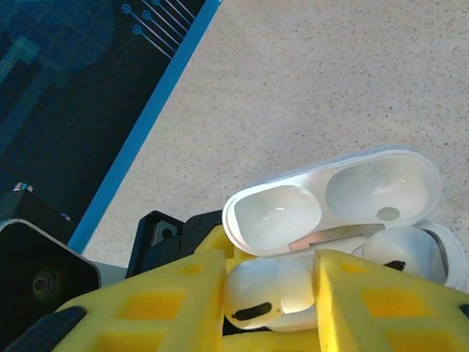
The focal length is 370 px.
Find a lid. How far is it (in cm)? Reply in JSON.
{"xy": [388, 187], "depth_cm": 9.6}
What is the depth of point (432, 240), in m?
0.09
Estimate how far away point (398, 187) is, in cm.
9.5
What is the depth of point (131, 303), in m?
0.07
